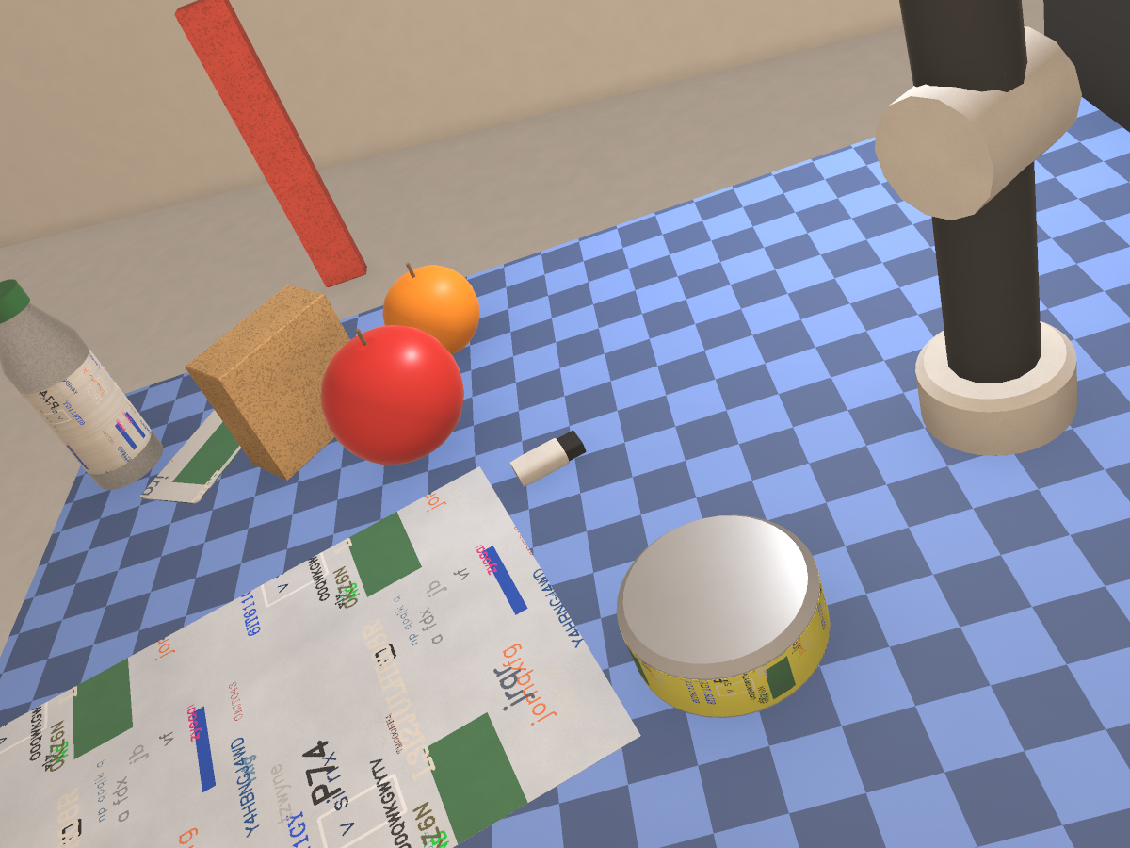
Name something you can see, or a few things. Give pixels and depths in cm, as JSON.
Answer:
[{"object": "bottle", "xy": [73, 393], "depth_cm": 64.7}, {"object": "plug", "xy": [547, 458], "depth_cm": 55.6}]

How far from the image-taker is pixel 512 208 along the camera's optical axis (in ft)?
9.146

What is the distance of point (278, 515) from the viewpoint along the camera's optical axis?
0.613 metres

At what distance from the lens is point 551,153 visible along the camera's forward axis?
2974 mm

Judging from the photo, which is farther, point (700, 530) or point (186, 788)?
point (186, 788)

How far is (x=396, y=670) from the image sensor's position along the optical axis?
0.491m

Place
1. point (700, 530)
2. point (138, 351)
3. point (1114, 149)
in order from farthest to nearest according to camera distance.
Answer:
1. point (138, 351)
2. point (1114, 149)
3. point (700, 530)

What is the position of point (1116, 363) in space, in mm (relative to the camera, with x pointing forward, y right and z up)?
(492, 263, 29)

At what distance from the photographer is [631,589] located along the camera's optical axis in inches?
17.16

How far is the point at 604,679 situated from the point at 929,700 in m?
0.134

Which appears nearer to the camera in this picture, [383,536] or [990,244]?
[990,244]

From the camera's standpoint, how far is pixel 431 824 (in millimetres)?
422

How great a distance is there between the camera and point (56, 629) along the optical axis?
0.599 m

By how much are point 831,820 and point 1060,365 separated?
224 mm

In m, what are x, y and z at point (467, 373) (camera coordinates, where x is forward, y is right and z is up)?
(0.662, -0.063, 0.032)

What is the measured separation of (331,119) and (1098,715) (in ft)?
10.792

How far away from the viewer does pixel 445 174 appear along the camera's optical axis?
121.94 inches

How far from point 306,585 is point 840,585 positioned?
282 mm
